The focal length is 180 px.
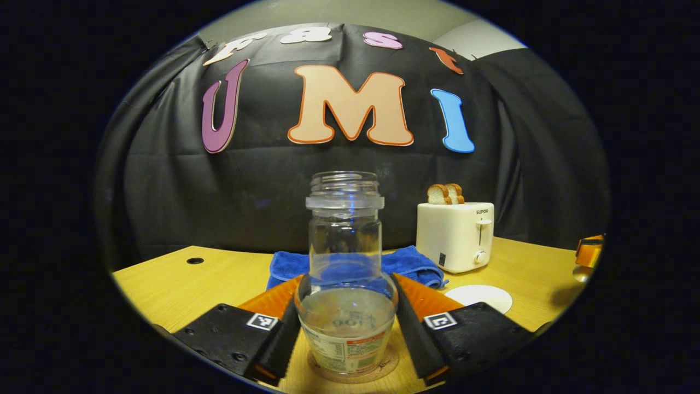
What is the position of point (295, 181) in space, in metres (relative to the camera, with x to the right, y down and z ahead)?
(-0.141, -0.058, 0.444)

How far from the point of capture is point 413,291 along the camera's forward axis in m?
0.097

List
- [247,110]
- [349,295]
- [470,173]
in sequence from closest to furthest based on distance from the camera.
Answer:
[349,295], [247,110], [470,173]

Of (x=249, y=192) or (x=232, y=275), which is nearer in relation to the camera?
(x=232, y=275)

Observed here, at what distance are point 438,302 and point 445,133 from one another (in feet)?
1.875

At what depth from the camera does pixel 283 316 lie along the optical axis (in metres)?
0.070

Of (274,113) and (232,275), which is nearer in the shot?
(232,275)

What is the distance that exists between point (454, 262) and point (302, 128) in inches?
19.01

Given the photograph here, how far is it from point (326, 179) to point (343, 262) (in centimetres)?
4.8

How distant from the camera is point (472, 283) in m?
0.224

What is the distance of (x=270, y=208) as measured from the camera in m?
0.443

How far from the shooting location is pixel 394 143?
16.87 inches

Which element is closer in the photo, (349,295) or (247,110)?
(349,295)

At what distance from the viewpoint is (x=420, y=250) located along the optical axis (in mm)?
397

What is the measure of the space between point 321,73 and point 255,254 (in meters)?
0.633

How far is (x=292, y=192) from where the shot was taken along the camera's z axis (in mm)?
448

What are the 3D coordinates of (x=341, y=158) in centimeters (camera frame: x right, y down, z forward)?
(-1.8, -11.7, 41.9)

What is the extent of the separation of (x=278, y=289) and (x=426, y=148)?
0.507m

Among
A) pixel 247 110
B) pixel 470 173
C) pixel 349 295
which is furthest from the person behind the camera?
pixel 470 173

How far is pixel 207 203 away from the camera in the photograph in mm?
405

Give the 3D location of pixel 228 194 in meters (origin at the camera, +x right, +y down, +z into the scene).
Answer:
(-0.345, -0.020, 0.415)

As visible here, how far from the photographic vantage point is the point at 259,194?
1.419ft

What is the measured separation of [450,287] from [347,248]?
27.3 centimetres
